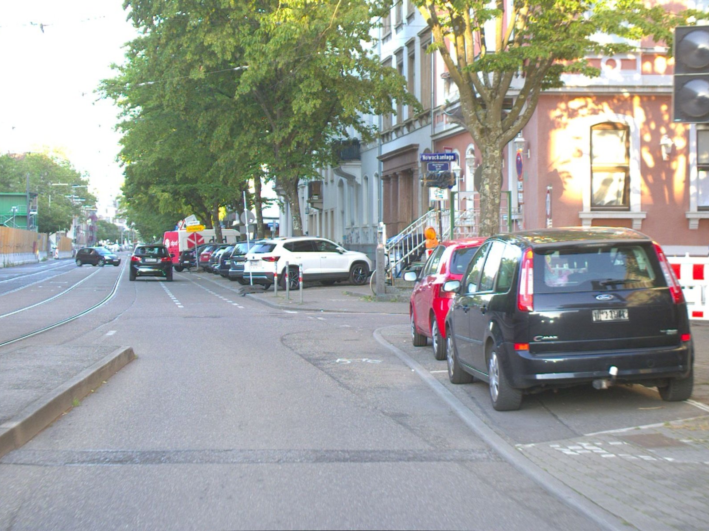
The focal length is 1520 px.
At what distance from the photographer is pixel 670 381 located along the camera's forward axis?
13.1 m

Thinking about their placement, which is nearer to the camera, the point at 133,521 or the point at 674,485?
the point at 133,521

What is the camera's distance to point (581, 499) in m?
9.05

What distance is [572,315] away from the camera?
41.9 ft

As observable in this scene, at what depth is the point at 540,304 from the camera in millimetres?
12864

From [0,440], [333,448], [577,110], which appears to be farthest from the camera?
[577,110]

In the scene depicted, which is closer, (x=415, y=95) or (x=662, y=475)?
(x=662, y=475)

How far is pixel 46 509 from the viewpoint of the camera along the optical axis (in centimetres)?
858

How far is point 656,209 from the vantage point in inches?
1379

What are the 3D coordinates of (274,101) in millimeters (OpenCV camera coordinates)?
(-2632, -5399, 50132)

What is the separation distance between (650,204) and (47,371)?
71.8 feet

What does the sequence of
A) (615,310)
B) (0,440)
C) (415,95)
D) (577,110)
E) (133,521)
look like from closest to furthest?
(133,521), (0,440), (615,310), (577,110), (415,95)

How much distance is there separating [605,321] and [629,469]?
2809 millimetres

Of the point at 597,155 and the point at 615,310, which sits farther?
the point at 597,155

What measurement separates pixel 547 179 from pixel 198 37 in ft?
48.3

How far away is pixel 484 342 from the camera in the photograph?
14.4 meters

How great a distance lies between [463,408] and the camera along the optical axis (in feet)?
46.0

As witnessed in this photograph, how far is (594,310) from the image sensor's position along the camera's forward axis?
41.9 feet

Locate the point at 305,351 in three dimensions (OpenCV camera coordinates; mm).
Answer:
(-672, 1189, 21098)

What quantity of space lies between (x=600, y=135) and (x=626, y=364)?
895 inches

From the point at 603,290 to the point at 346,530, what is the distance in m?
5.45

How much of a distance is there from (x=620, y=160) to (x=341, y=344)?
1476cm

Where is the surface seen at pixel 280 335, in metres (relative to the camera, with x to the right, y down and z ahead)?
(-1.18, 1.11, 24.22)
